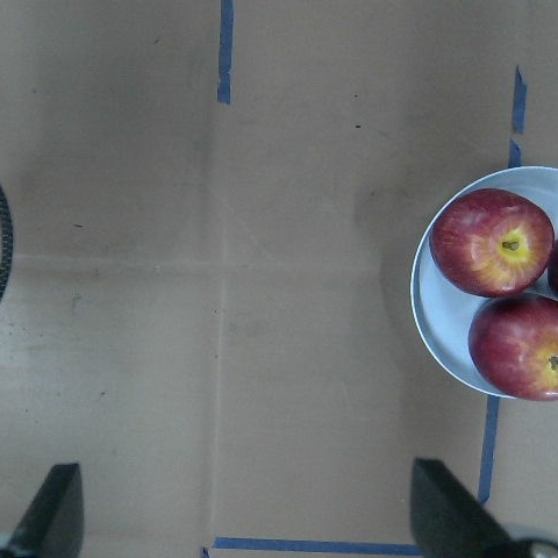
Operator: distance from camera to the darker red apple at (x=520, y=340)?
Robot: around 38 centimeters
Operator: For alignment with the darker red apple at (x=520, y=340), would you move the gripper left or right?
Robot: right
